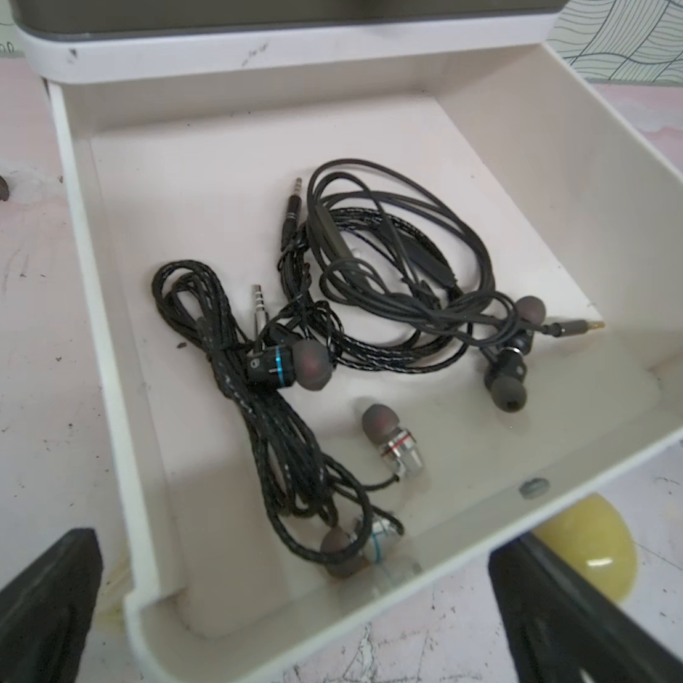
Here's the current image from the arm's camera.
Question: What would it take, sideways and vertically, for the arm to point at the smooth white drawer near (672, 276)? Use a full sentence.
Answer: The alignment correction needed for the smooth white drawer near (672, 276) in the gripper's own frame is 13.9 centimeters to the right and 3.1 centimeters up.

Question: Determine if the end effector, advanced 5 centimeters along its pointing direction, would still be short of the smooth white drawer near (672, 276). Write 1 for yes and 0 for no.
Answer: 1

